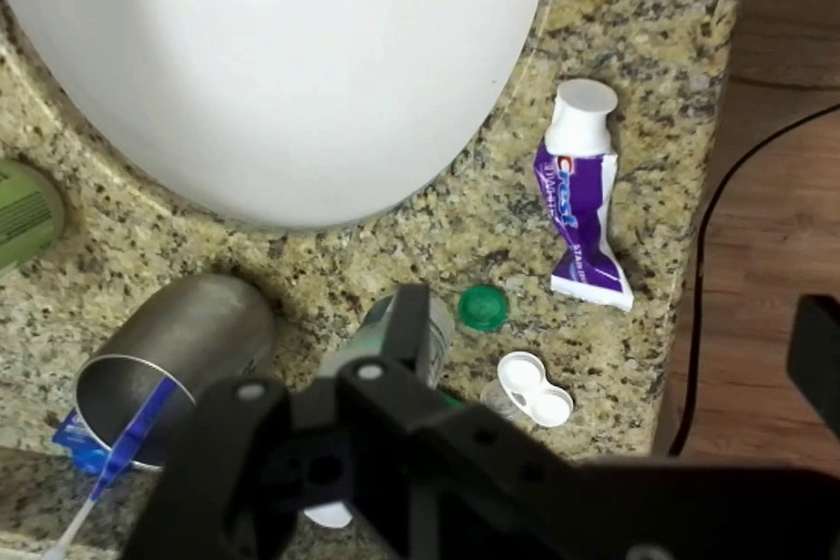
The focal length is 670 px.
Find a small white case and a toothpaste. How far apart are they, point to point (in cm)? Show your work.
Small white case: at (536, 390), depth ≈ 45.2 cm
Toothpaste: at (578, 204), depth ≈ 36.8 cm
Gap in the image plane ≈ 12.3 cm
Depth gap = 45.2 − 36.8 = 8.4 cm
Total distance = √(gap in the image plane² + depth gap²) = √(12.3² + 8.4²) = 14.9 cm
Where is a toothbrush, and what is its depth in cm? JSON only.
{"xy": [138, 424], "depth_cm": 40.9}
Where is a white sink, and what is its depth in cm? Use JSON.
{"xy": [303, 106], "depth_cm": 41.9}
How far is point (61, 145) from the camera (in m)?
0.45
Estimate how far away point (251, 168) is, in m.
0.45
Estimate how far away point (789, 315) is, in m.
1.45
